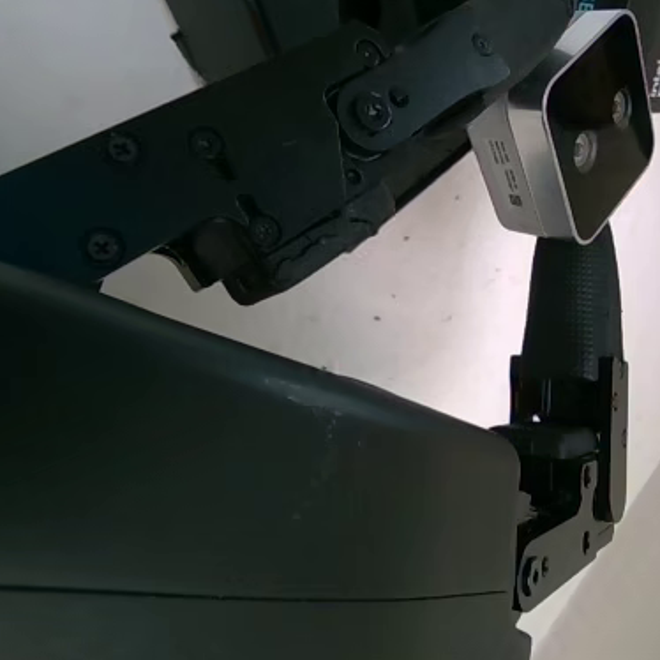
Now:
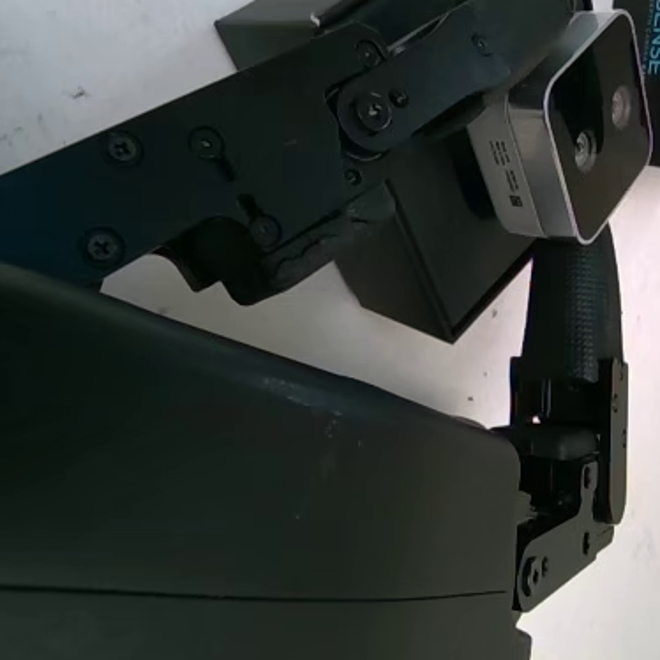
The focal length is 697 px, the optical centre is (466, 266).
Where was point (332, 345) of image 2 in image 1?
hidden
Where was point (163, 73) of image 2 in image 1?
out of view
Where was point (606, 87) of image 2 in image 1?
on the gripper
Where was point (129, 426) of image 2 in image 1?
on the gripper
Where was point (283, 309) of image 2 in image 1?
hidden
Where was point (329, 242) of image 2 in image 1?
on the gripper
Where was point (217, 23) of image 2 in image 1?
out of view
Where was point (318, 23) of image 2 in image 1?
out of view
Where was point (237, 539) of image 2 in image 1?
on the gripper
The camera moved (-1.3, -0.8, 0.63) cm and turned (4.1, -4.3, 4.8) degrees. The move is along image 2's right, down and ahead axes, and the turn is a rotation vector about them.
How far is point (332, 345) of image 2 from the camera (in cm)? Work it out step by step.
Match in image 1: hidden, so can't triangulate
Depth by eye: about 19.5 cm
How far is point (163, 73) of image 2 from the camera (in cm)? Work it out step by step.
Match in image 1: out of view, so can't triangulate
Depth by eye: about 14.3 cm
